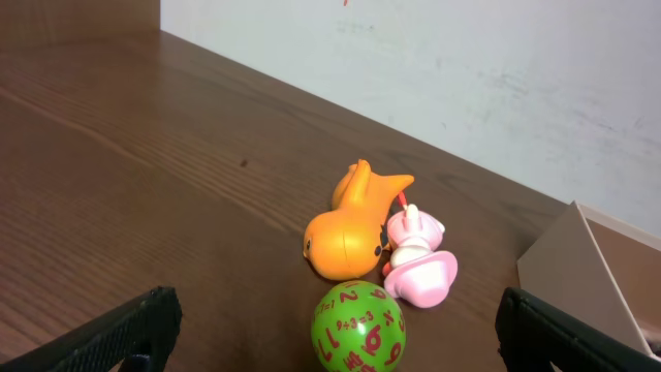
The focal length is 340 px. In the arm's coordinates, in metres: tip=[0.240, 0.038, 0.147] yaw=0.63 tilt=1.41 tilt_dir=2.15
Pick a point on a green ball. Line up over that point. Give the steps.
Green ball: at (358, 334)
Going straight down, the gripper lands: below the image
Offset right in the image ≈ 0.052 m
Offset up in the image ≈ 0.059 m
Image right, in the arm's axes = (cos(yaw), sin(yaw)) = (cos(0.63), sin(0.63)) = (0.808, 0.589)
Image up, in the arm's axes = (-sin(yaw), cos(yaw)) = (-0.589, 0.808)
Move = offset right × image right + offset up × image up = 0.052 × (0.808, 0.589) + 0.059 × (-0.589, 0.808) = (0.007, 0.078) m
New position = tip + move = (0.240, 0.038) + (0.007, 0.078) = (0.247, 0.116) m
Length of the move = √(0.007² + 0.078²) = 0.078 m
Lined up to begin with (within 0.02 m)? 0.078 ≥ 0.02, so no
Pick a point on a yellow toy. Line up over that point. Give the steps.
Yellow toy: at (343, 248)
Going straight down, the gripper lands: below the image
Offset right in the image ≈ 0.044 m
Offset up in the image ≈ 0.135 m
Image right, in the arm's axes = (cos(yaw), sin(yaw)) = (cos(0.63), sin(0.63)) = (0.808, 0.589)
Image up, in the arm's axes = (-sin(yaw), cos(yaw)) = (-0.589, 0.808)
Move = offset right × image right + offset up × image up = 0.044 × (0.808, 0.589) + 0.135 × (-0.589, 0.808) = (-0.044, 0.135) m
New position = tip + move = (0.240, 0.038) + (-0.044, 0.135) = (0.196, 0.173) m
Length of the move = √((-0.044)² + 0.135²) = 0.142 m
Lined up to begin with (within 0.02 m)? 0.142 ≥ 0.02, so no
